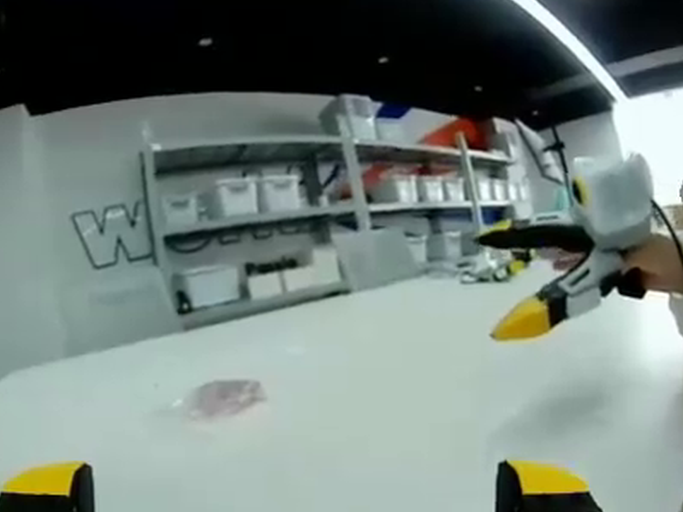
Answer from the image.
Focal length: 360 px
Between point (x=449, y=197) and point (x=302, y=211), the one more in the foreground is point (x=302, y=211).
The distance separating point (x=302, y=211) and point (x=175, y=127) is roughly 1.38 meters.
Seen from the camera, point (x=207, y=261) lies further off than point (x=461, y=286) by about 1.60 meters.
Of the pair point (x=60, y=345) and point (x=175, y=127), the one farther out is point (x=175, y=127).
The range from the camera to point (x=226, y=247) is 2.81 meters.
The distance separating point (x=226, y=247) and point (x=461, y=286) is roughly 2.15 meters.
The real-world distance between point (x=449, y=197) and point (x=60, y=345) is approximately 3.47 meters.
